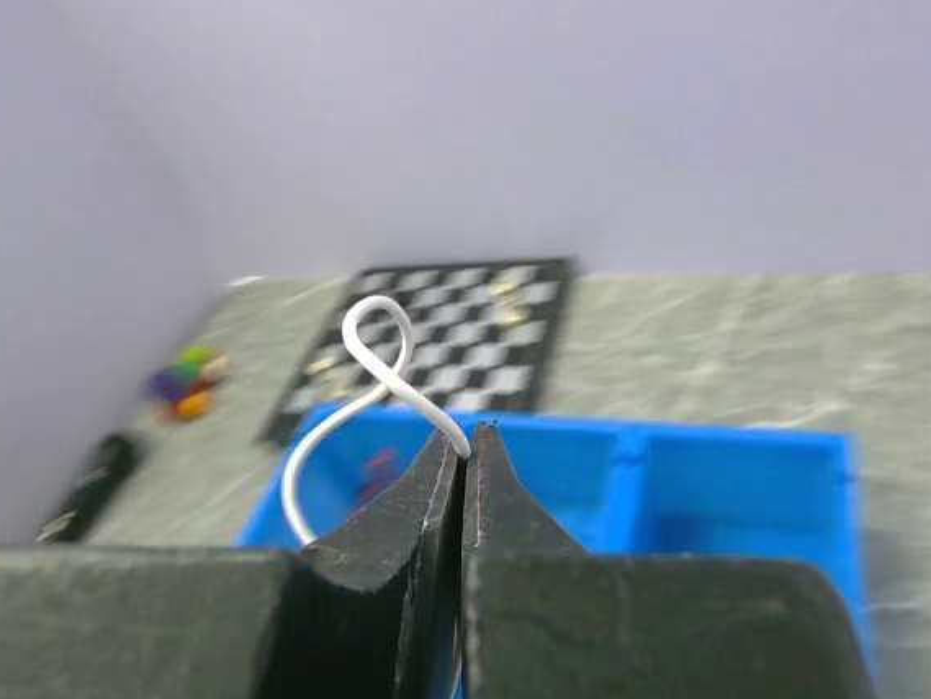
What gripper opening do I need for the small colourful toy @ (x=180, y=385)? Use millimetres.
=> The real-world width of the small colourful toy @ (x=180, y=385) is close to 67 millimetres.
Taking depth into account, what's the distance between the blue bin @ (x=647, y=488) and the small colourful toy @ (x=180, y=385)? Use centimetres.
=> The blue bin @ (x=647, y=488) and the small colourful toy @ (x=180, y=385) are 61.1 centimetres apart.
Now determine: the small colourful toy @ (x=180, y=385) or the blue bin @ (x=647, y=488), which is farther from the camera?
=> Of the small colourful toy @ (x=180, y=385) and the blue bin @ (x=647, y=488), the more remote from the camera is the small colourful toy.
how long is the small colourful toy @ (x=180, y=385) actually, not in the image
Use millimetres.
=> The longest measurement of the small colourful toy @ (x=180, y=385) is around 103 millimetres.
